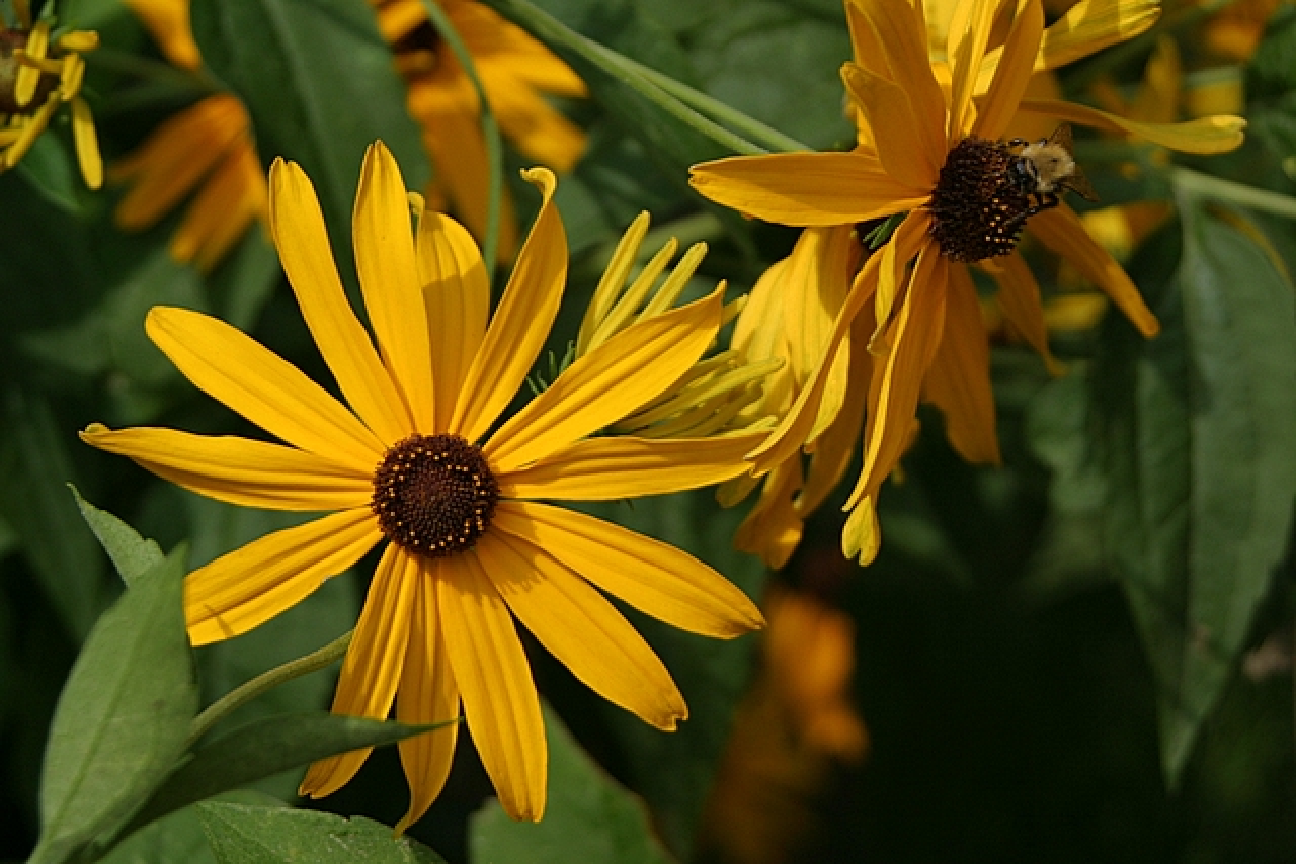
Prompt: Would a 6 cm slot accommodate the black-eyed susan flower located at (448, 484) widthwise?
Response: no

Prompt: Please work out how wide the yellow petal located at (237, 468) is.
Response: around 0.9 cm

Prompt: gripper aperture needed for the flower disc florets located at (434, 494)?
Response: around 1.6 cm

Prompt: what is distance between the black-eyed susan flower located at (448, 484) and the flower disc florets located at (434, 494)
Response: around 0.3 cm

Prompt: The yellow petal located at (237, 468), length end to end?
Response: around 3.8 cm

